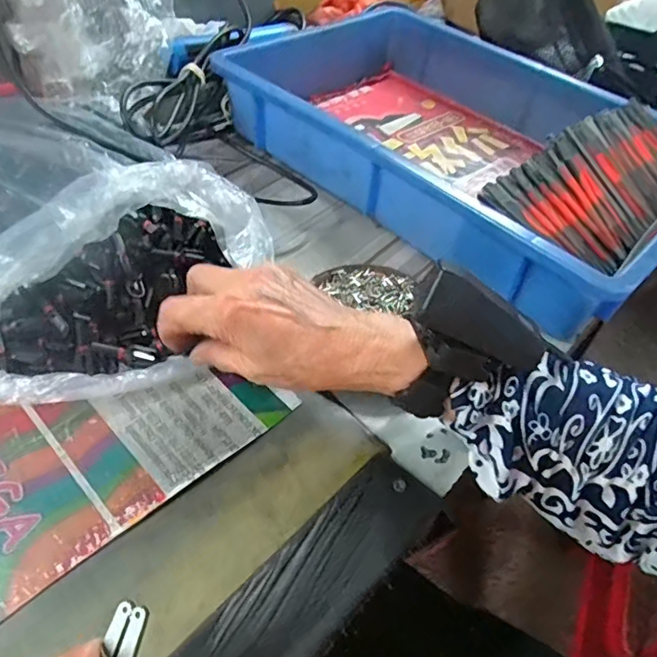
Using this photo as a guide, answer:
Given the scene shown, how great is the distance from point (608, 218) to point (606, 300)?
98 mm

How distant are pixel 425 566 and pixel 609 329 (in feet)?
2.465

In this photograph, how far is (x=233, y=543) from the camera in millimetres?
290

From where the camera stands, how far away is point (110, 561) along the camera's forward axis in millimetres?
276

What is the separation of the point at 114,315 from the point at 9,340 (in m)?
0.065

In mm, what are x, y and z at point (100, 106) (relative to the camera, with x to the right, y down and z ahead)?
(-204, -199, 489)

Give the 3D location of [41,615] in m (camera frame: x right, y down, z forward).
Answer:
(-0.139, 0.139, 0.259)

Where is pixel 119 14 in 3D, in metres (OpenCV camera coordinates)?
(-0.195, -0.293, 0.512)

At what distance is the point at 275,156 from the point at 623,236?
12.91 inches

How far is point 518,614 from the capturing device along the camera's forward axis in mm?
905

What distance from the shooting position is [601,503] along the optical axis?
295 mm

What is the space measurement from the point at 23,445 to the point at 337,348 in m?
0.196

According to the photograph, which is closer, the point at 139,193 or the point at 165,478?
the point at 165,478

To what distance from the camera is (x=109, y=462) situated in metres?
0.314

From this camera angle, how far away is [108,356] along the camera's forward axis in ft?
1.147

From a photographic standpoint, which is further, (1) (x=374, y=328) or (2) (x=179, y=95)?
(2) (x=179, y=95)

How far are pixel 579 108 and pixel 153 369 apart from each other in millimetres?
503

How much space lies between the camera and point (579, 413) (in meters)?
0.284

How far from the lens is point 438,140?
1.966 feet

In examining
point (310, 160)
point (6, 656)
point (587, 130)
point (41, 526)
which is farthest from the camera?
point (310, 160)

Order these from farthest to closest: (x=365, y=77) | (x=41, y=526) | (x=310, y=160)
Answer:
(x=365, y=77) → (x=310, y=160) → (x=41, y=526)

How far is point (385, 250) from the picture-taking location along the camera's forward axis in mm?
481

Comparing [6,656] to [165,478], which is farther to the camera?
[165,478]
